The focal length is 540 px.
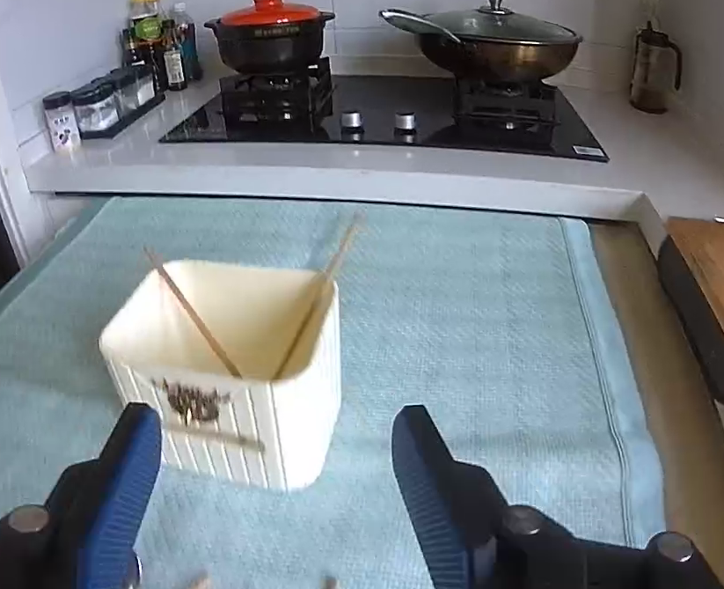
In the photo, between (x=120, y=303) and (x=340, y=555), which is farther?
(x=120, y=303)

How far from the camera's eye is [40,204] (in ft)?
2.890

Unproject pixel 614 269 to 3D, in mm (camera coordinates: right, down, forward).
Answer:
(332, -28, 651)

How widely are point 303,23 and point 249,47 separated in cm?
10.9

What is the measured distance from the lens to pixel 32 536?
65 millimetres

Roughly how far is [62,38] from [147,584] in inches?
39.74

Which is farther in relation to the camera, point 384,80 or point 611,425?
point 384,80

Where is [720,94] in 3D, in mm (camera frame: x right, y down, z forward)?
(670, -342, 774)

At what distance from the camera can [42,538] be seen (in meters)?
0.066

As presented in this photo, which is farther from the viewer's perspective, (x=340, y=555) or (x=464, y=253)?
(x=464, y=253)

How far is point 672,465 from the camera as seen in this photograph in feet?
1.355

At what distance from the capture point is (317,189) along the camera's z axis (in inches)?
30.46

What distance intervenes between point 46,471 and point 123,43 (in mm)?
1057

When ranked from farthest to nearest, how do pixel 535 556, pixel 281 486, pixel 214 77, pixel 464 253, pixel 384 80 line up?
pixel 214 77
pixel 384 80
pixel 464 253
pixel 281 486
pixel 535 556

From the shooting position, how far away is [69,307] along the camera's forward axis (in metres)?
0.593

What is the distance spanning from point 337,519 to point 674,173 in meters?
0.731

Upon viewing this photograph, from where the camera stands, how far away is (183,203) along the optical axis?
0.800 meters

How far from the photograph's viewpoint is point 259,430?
36.2cm

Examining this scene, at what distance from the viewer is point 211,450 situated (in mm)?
392

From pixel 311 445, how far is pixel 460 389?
17.3cm

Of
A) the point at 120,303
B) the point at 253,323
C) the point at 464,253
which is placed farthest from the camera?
the point at 464,253

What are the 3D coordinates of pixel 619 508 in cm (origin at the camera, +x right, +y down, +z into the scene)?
(21.7, 17.4, 38.4)

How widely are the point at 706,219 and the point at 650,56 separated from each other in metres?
0.591
